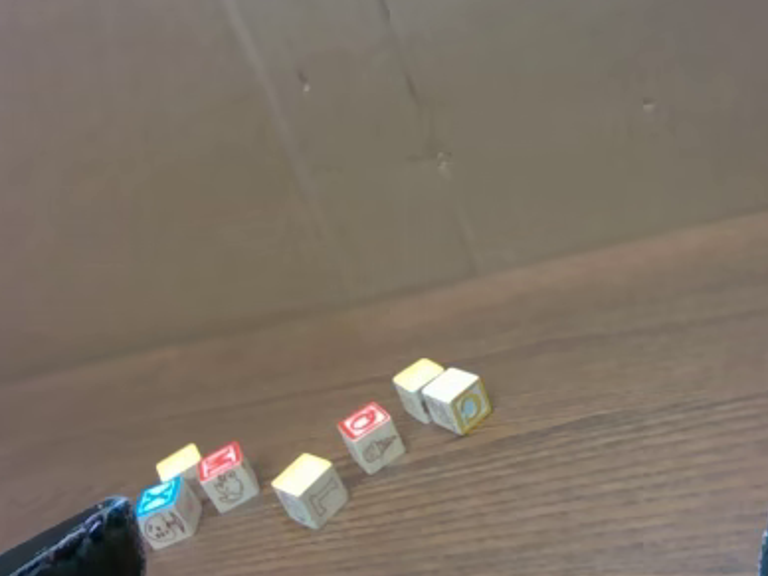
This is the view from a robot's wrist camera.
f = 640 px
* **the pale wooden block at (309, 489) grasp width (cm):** 4
